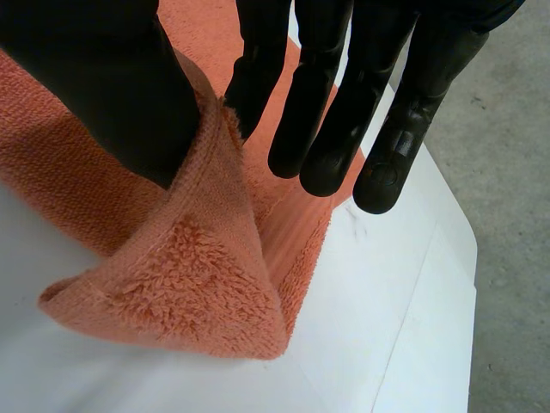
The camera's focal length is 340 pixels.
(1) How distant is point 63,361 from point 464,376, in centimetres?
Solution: Best guess: 40.0 cm.
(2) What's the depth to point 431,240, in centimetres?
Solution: Its depth is about 45.8 cm.
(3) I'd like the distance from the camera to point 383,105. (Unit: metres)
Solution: 0.542 m.
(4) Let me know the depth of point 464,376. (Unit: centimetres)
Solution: It's roughly 36.9 cm from the lens.
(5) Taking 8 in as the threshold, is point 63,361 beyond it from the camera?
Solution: No.
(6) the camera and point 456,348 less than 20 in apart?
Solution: Yes.
